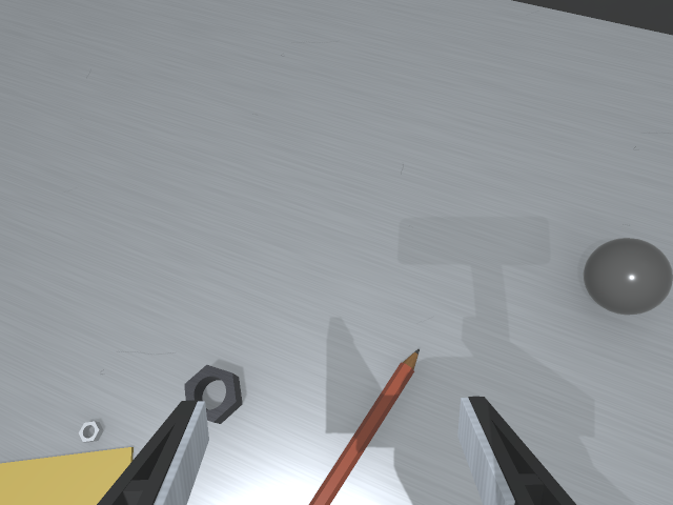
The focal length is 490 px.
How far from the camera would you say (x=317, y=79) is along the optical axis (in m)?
0.345

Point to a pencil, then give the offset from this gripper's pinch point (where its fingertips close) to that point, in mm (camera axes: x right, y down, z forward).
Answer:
[365,432], offset (15, 49, 122)

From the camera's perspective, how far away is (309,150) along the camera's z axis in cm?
32.2

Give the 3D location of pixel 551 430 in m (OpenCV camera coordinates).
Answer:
(0.108, 0.090, 0.246)

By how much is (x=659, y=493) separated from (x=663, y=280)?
0.101m

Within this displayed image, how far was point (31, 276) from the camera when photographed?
0.301 meters

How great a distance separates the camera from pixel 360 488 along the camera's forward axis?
24.2 cm

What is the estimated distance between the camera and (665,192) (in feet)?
0.958

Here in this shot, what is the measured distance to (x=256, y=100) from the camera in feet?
1.121

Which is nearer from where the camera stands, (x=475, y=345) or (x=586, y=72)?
(x=475, y=345)

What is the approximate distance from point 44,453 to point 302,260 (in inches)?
6.77

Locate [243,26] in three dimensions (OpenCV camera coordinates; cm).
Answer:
(-7.0, -17.0, 37.0)

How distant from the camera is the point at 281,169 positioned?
0.318 metres

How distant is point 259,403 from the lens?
0.859ft

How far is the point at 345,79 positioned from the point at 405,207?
0.109 m

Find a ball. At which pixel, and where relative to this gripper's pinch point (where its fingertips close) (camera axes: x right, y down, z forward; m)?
[628, 276], offset (0.141, -0.030, 0.114)

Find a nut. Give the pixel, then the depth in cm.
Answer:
[207, 378], 25.8 cm

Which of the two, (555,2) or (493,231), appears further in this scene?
(555,2)

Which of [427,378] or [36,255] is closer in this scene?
[427,378]

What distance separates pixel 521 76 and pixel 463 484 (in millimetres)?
259
